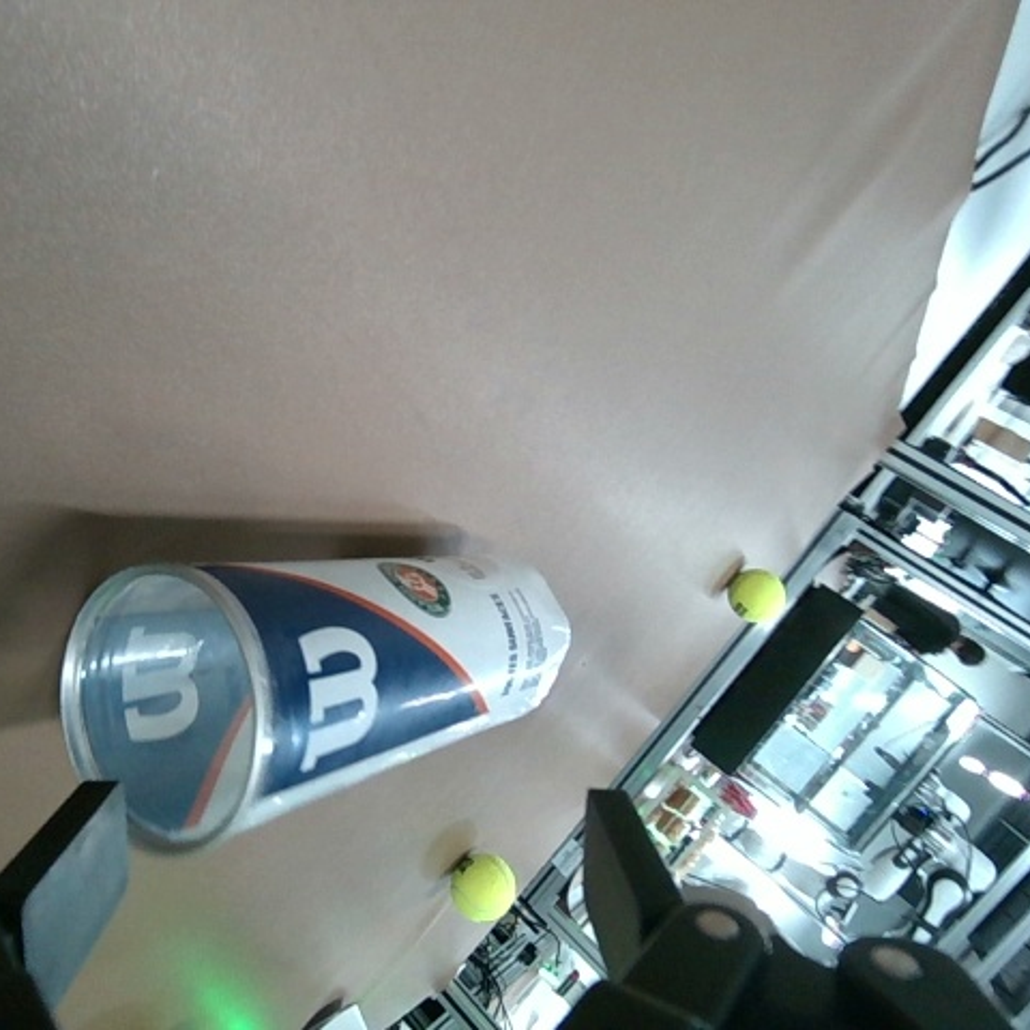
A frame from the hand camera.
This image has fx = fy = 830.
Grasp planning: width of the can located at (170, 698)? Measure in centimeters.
6.9 cm

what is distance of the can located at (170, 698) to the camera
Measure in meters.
0.248 m

